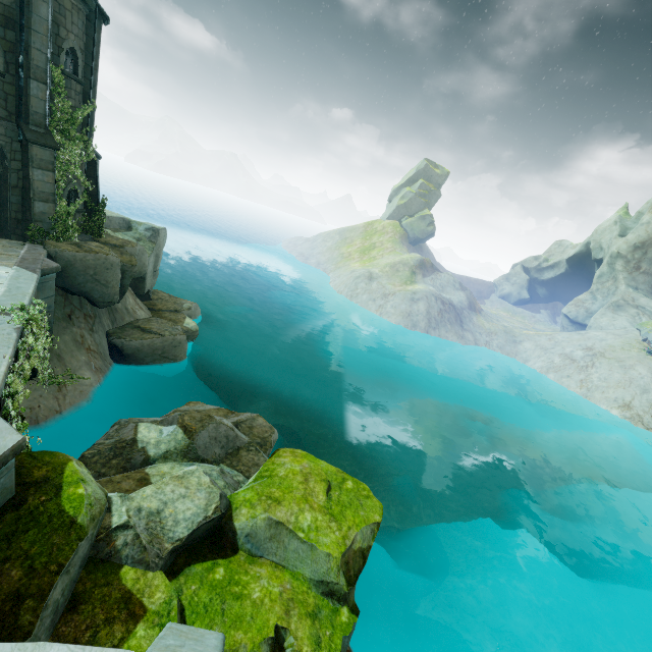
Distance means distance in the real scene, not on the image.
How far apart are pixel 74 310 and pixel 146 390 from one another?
5112 mm

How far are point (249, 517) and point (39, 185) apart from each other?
14.7 meters

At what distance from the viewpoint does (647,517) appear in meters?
20.7

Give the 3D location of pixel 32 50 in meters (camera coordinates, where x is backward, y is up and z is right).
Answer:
(-11.46, 9.69, -10.33)

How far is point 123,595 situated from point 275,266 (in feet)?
190

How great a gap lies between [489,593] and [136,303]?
70.0ft

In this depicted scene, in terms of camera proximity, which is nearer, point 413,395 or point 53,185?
point 53,185

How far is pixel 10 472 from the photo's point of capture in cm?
520

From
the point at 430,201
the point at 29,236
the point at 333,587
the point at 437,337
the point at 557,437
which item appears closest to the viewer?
the point at 333,587

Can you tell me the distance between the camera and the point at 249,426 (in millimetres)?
13328

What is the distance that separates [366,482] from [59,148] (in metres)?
24.0

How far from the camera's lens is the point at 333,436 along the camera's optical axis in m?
26.6

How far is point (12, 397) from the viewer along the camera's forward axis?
22.8ft

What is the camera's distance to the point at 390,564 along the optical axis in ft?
39.8

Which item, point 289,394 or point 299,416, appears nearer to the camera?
point 299,416

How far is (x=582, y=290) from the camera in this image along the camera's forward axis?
65.6 metres

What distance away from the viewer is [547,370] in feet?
130

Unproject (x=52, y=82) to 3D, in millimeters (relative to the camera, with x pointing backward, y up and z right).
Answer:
(-12617, 9443, -10587)

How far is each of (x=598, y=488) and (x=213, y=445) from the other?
93.0 feet

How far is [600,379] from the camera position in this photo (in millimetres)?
36438

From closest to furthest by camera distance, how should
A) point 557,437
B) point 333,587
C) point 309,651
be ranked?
point 309,651 < point 333,587 < point 557,437

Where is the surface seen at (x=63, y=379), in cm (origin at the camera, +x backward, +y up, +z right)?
(-1253, -206, -1008)

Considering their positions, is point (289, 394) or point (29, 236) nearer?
point (29, 236)
